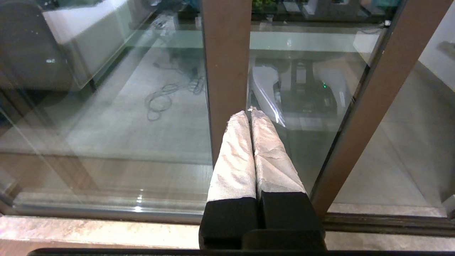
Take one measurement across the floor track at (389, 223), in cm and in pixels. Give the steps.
Actual span ≈ 8.6 cm
Opposite edges: (389, 215), (389, 233)
Span in pixels = 233 - 215 = 18 px
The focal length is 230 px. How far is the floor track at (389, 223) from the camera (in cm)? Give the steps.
Distance from the camera = focal length × actual span / span in pixels = 230 × 8.6 / 18 = 109.9 cm
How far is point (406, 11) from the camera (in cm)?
40.4
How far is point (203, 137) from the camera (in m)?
0.625
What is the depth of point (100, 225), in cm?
91.9
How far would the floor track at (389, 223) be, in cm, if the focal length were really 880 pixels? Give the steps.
Distance from the camera = focal length × actual span / span in pixels = 880 × 8.6 / 18 = 420.4 cm
